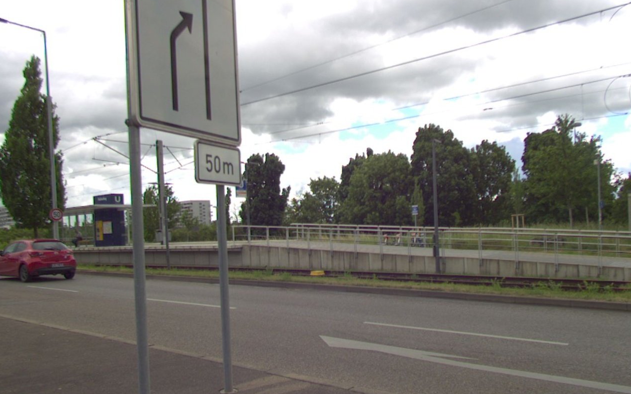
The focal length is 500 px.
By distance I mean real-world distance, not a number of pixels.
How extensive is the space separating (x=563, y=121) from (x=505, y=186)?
49.2 ft

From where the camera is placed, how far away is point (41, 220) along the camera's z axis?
2515cm

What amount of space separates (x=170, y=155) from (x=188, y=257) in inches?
325

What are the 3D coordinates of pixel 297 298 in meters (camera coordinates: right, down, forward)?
(-0.41, 2.24, 11.18)

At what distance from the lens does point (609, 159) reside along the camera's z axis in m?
34.5

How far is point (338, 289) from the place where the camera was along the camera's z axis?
1228cm

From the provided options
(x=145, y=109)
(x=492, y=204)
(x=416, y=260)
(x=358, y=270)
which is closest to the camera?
(x=145, y=109)

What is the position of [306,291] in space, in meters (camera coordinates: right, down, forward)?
(-0.24, 2.35, 12.60)

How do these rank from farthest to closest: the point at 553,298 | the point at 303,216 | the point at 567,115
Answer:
the point at 303,216 > the point at 567,115 > the point at 553,298

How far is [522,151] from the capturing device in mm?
44977

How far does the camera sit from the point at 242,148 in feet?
14.1

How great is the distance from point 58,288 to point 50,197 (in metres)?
12.7

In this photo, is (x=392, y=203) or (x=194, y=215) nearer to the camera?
(x=392, y=203)

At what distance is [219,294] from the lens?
484 inches

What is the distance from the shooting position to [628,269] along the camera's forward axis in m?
14.5

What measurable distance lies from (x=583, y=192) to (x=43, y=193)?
3040 centimetres

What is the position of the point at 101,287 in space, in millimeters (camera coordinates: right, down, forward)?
(-6446, 2660, 14823)

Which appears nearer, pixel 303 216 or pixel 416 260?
pixel 416 260

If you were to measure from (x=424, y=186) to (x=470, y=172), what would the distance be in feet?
13.5

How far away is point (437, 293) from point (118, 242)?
2860 cm

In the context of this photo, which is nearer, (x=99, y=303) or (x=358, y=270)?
(x=99, y=303)

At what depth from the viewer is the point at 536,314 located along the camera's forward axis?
845 cm

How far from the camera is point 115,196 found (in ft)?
113
